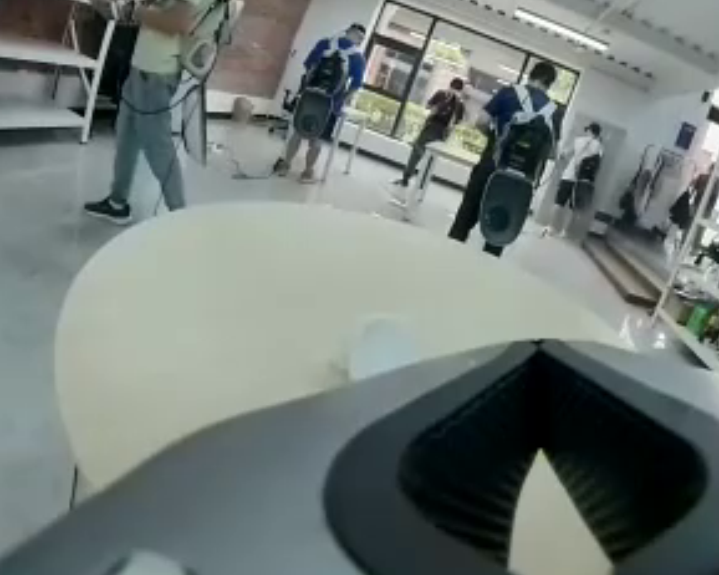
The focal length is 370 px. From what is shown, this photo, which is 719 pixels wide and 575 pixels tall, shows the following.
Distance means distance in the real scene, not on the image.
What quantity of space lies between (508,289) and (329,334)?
0.467 metres

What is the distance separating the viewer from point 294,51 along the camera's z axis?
4.595 m

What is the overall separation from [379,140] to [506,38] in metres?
2.054

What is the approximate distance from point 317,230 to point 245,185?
252.3cm

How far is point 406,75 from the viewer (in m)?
4.164

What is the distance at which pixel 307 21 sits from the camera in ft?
14.307

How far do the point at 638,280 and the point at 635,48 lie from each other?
9.096 feet

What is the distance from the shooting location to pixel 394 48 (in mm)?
4090

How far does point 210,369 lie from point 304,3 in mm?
5527

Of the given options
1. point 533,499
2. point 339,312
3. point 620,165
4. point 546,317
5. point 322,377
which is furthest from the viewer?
point 620,165

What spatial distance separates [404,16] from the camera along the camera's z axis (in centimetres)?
388.9

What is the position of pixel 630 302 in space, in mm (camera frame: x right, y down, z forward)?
(2374, 288, 2906)

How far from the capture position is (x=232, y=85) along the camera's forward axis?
4594 millimetres

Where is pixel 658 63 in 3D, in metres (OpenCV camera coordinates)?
(3.356, -2.525, 2.882)

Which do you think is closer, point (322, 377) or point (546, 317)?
point (322, 377)

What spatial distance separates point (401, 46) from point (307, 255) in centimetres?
434.0

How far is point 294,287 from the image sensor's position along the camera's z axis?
67.1cm

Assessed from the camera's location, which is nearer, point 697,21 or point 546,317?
point 546,317

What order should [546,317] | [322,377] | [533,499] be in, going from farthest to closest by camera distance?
[546,317], [322,377], [533,499]

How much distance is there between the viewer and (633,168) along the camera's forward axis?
3.686 m

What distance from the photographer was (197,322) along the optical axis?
0.529m

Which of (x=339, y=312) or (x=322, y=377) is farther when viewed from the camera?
(x=339, y=312)

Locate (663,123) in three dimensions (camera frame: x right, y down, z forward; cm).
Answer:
(373.2, -192.9, 335.9)
